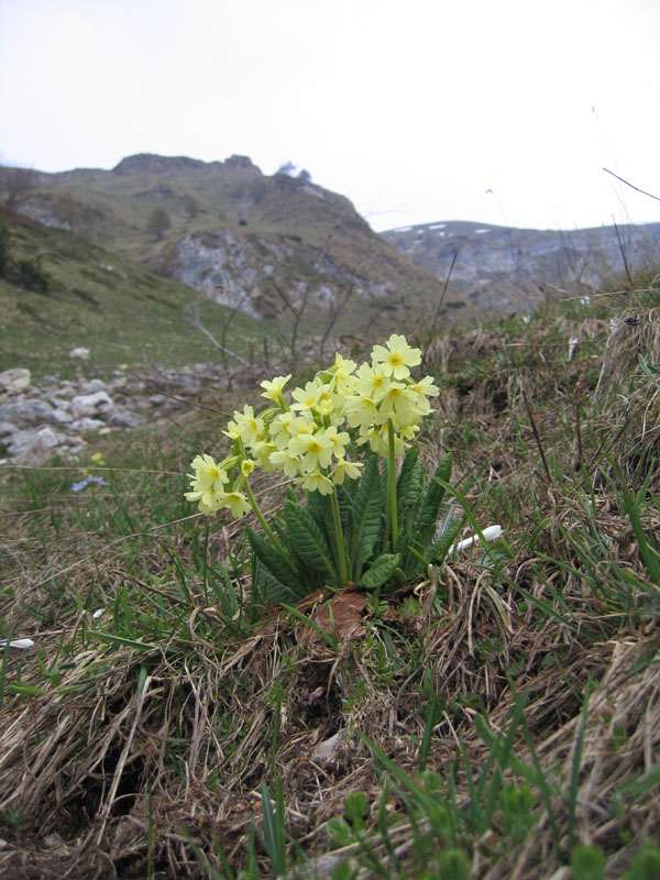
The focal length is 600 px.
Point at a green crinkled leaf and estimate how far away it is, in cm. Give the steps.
Position in the image: (366, 515)
Edges: (354, 579), (374, 455)
Apparent size = √((374 - 354)² + (579 - 455)²) = 126 px
Actual size ≈ 5.7 cm
Depth = focal length × actual size / apparent size = 600 × 5.7 / 126 = 27.1 cm
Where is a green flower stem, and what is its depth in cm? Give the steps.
Position in the image: (392, 486)
Edges: (389, 419), (393, 552)
Apparent size = √((393 - 389)² + (552 - 419)²) = 133 px
Actual size ≈ 5.9 cm
Depth = focal length × actual size / apparent size = 600 × 5.9 / 133 = 26.6 cm
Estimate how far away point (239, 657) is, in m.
0.25
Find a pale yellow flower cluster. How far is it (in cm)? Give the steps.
Position in the image: (320, 426)
Edges: (186, 496), (430, 377)
Apparent size = √((430 - 186)² + (496 - 377)²) = 271 px
Actual size ≈ 10.9 cm
Depth = focal length × actual size / apparent size = 600 × 10.9 / 271 = 24.1 cm
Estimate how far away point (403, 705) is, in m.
0.22
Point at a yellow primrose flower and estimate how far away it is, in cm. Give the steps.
Position in the image: (206, 483)
Edges: (205, 513), (207, 455)
Apparent size = √((207 - 205)² + (513 - 455)²) = 58 px
Actual size ≈ 2.4 cm
Depth = focal length × actual size / apparent size = 600 × 2.4 / 58 = 24.8 cm
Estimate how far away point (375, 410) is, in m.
0.23
